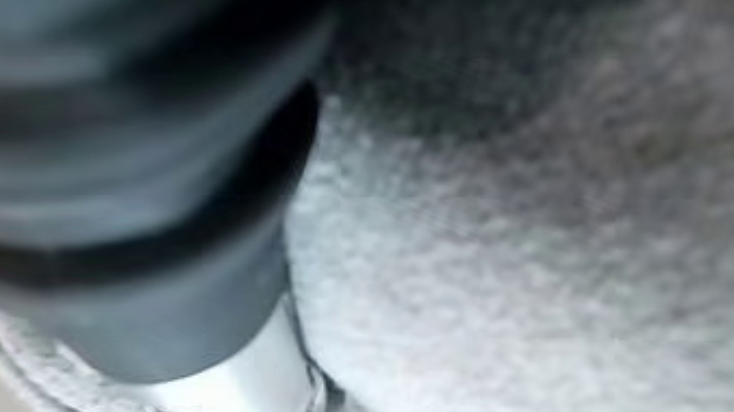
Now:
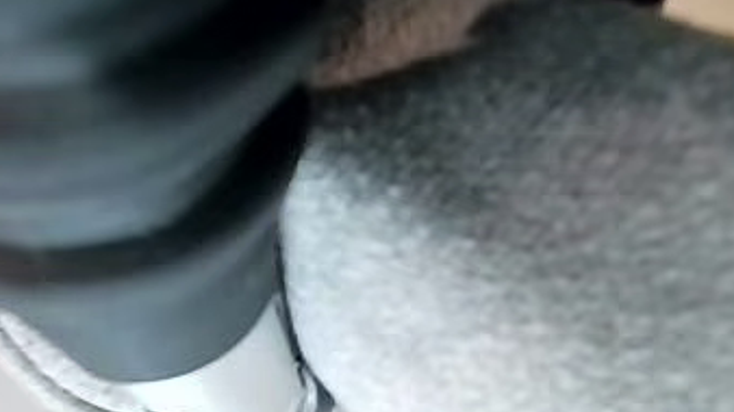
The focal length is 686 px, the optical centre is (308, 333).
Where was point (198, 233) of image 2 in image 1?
on the gripper
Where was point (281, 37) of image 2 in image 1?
on the gripper
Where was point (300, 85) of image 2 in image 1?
on the gripper
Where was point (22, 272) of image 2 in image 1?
on the gripper
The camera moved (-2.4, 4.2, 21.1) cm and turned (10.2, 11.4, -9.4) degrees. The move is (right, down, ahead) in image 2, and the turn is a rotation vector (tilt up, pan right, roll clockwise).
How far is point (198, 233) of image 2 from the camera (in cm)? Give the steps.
In image 1: it moves with the camera, so can't triangulate
Depth by eye ~ 7.7 cm
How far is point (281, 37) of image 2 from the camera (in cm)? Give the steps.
In image 1: it moves with the camera, so can't triangulate
Depth by eye ~ 6.4 cm
